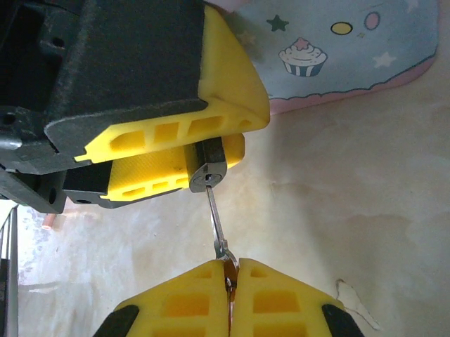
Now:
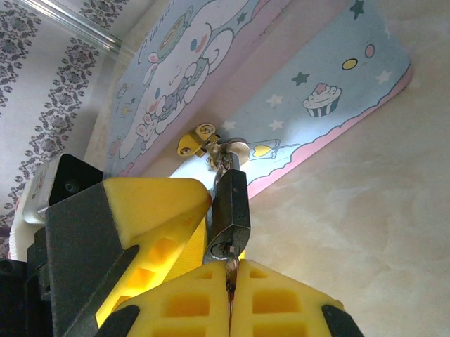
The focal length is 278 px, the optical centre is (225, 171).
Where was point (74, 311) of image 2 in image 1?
moved
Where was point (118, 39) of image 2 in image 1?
out of view
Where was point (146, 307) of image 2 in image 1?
on the gripper
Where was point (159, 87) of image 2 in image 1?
out of view
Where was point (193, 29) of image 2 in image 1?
out of view
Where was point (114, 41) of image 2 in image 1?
out of view
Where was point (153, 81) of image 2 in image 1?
out of view
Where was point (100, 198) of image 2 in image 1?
moved
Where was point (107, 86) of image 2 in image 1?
out of view
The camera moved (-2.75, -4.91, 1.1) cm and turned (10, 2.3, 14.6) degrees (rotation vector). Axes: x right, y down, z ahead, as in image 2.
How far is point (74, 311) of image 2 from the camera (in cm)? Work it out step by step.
In image 1: it moved, so can't triangulate
Depth by eye ≈ 8.2 cm
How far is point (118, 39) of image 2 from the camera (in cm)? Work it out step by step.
In image 1: out of view, so can't triangulate
Depth by eye ≈ 71.5 cm
